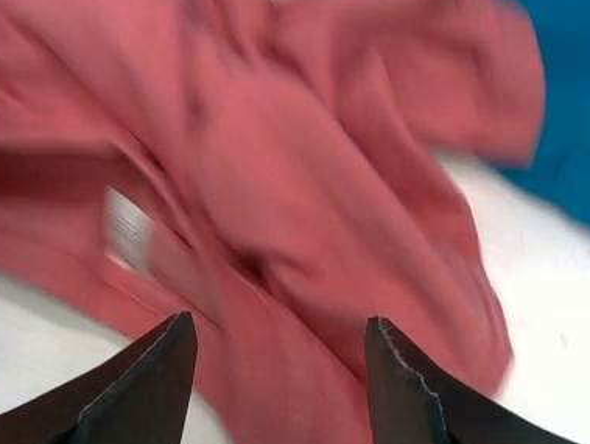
If I'm looking through this camera, how far away is the point at (92, 28), in inches?

That's 9.5 in.

So how far away from us is the point at (323, 56) in this picture, in inches?

That's 9.5 in.

Tell me the distance between the camera and the point at (270, 225). [inches]

Maybe 8.5 in.

How far does the point at (474, 88) lie from the point of view of this shot, in inches?

Around 9.4 in.

